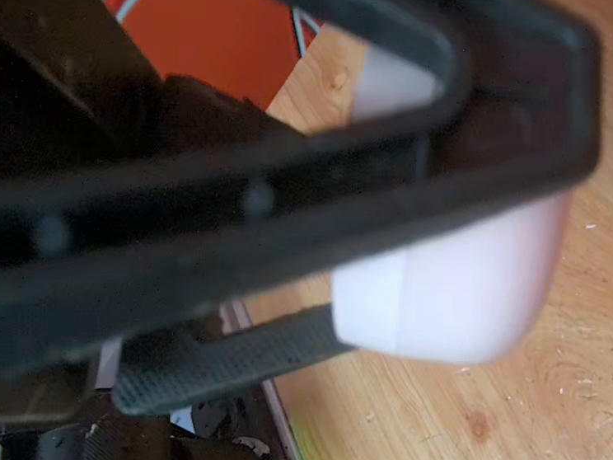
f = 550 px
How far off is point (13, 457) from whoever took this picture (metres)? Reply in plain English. Point (13, 457) lies at roughly 0.278 m from the camera.
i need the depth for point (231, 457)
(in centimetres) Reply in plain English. The estimated depth of point (231, 457) from the camera is 34.4 cm.
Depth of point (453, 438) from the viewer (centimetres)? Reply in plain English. Relative to the camera, point (453, 438) sits at a depth of 27.4 cm.
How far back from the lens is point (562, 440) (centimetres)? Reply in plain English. The depth of point (562, 440) is 22.9 cm.
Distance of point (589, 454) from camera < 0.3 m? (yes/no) yes
